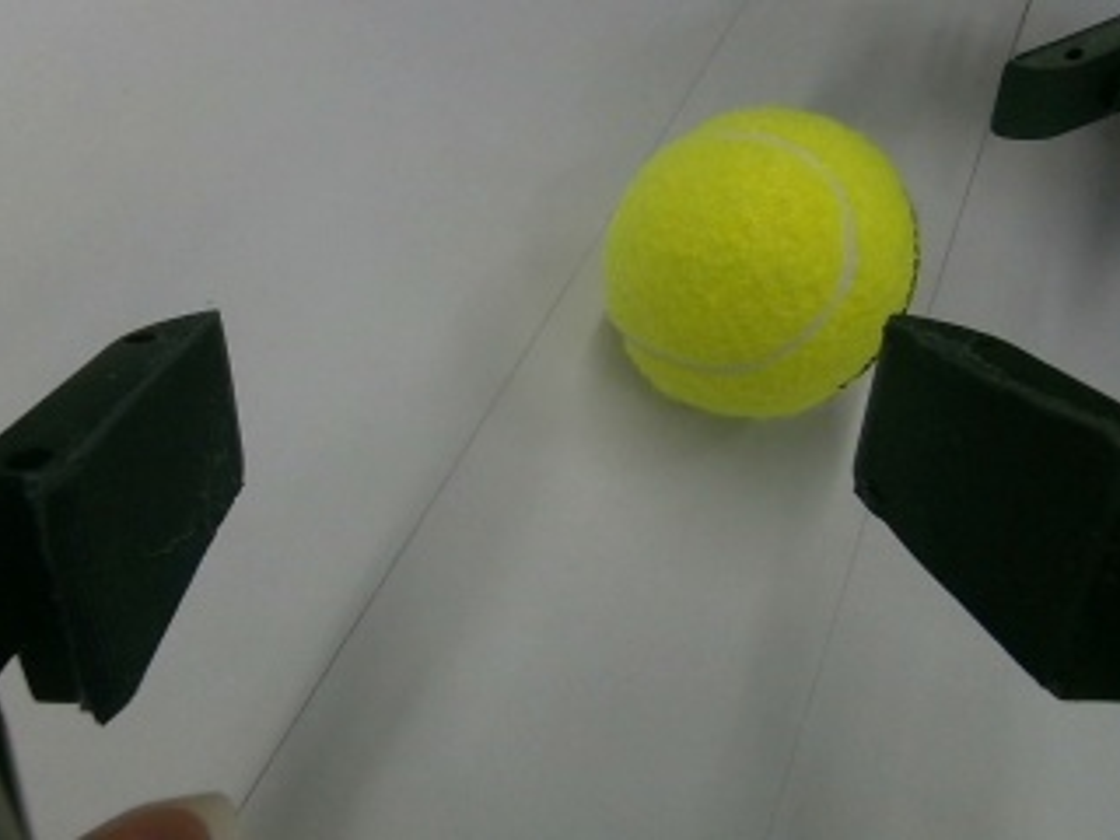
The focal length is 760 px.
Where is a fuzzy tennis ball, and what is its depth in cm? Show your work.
Position in the image: (761, 250)
Edge pixels: (607, 262), (915, 262)
Size in the image = 915 - 607 = 308 px
Real size: about 6.1 cm
Distance = focal length * real size / size in the image = 760 * 6.1 / 308 = 15.1 cm
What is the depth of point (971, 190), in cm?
24.5
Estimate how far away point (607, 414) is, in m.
0.19
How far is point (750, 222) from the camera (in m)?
0.14
